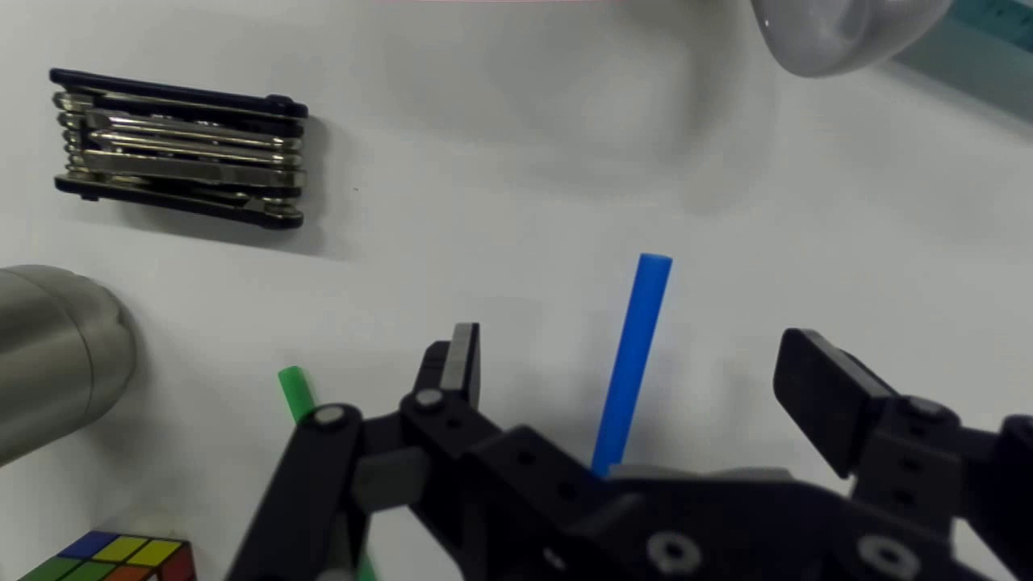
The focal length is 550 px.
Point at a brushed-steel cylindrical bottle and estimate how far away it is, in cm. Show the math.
Location: (56, 354)
Edge pixels: (71, 272), (71, 432)
Size in the image = 432 - 272 = 160 px
True size ≈ 6.3 cm
Depth = focal length × true size / size in the image = 550 × 6.3 / 160 = 21.7 cm
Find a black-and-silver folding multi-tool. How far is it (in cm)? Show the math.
Location: (181, 149)
Edge pixels: (62, 136), (302, 165)
Size in the image = √((302 - 62)² + (165 - 136)²) = 242 px
True size ≈ 8.4 cm
Depth = focal length × true size / size in the image = 550 × 8.4 / 242 = 19.1 cm
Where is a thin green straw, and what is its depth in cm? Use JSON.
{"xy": [298, 394], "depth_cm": 22.4}
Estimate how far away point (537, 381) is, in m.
0.212
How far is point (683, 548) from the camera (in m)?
0.070
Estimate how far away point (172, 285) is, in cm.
22.8
